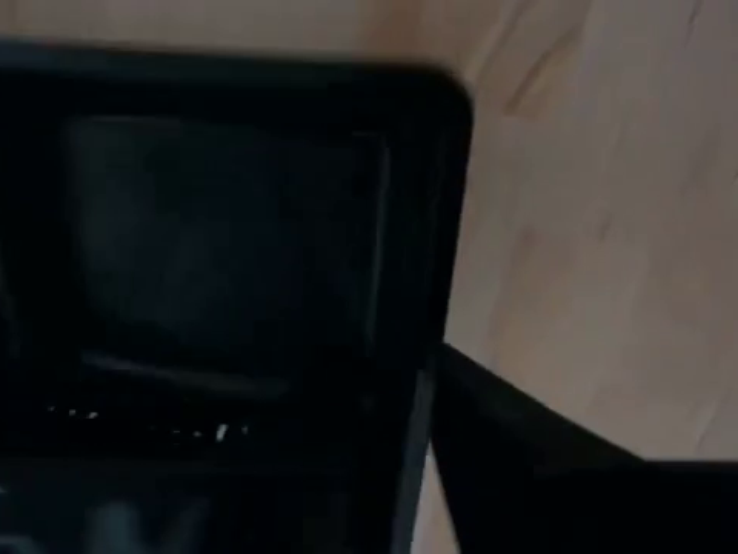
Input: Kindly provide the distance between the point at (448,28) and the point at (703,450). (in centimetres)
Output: Measured in 3D, the distance from the point at (448,28) to the point at (703,450) is 18.7 centimetres.
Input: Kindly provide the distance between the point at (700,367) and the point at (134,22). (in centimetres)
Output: Measured in 3D, the distance from the point at (700,367) to the point at (134,22) is 22.6 centimetres.
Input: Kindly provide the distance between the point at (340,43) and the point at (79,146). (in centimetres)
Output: Measured in 3D, the distance from the point at (340,43) to the point at (79,146) is 8.6 centimetres.
